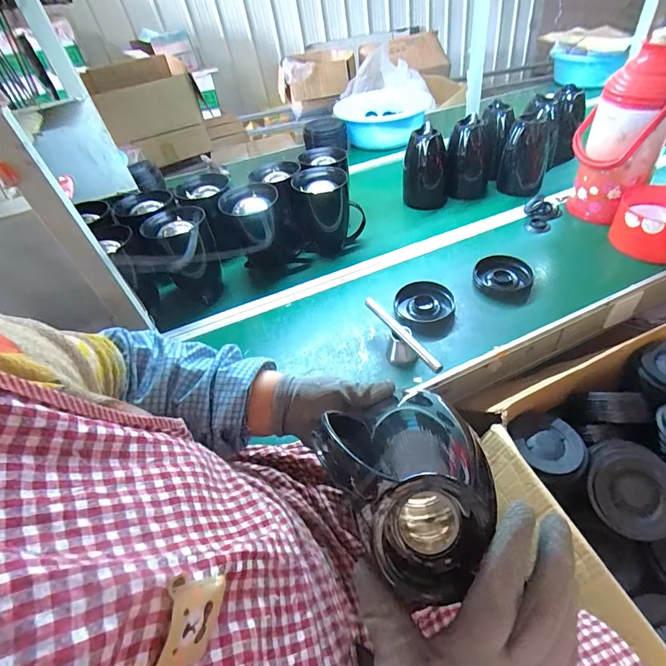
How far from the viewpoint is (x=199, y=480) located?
291 mm

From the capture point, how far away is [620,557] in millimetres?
568

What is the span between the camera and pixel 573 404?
2.385ft

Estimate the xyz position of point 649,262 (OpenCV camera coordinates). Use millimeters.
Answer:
(711, -160, 780)

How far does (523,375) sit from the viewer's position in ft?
2.737

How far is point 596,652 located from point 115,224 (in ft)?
3.273

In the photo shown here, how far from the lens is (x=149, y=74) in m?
1.681

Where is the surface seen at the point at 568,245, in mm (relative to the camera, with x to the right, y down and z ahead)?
(581, -217, 870)

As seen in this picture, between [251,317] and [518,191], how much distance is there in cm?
86.0

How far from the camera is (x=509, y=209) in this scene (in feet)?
3.159

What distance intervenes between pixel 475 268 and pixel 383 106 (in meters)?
1.107

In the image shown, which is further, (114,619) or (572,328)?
(572,328)

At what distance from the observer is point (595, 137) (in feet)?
2.629

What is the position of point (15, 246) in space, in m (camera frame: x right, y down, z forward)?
(-0.491, -0.140, 0.626)

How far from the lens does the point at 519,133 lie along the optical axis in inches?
37.62

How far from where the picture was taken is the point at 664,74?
2.111ft

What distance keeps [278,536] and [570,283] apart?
2.561 feet

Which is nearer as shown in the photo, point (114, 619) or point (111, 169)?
point (114, 619)

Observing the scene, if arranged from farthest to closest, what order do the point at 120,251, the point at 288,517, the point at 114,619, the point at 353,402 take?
1. the point at 120,251
2. the point at 353,402
3. the point at 288,517
4. the point at 114,619

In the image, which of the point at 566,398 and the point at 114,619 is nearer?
the point at 114,619

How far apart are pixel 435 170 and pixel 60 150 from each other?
0.966 m

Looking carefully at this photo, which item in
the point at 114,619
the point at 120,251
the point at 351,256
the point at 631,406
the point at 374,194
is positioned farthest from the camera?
the point at 374,194

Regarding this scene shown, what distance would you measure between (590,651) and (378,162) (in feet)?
4.333
